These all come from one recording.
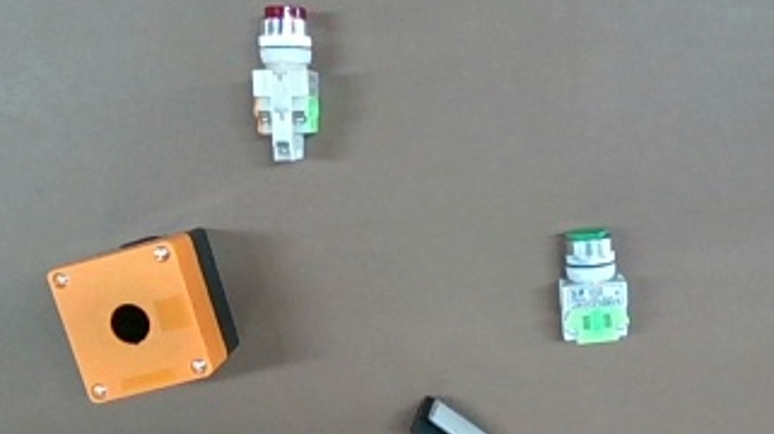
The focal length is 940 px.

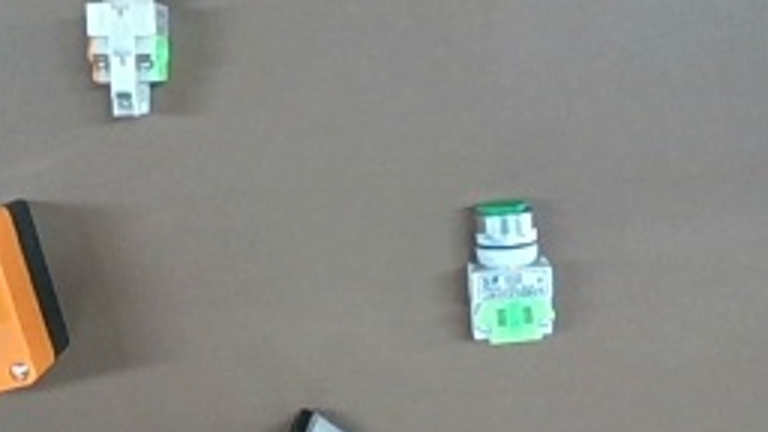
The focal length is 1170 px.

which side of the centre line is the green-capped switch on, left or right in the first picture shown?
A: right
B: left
A
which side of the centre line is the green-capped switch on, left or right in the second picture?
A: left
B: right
B
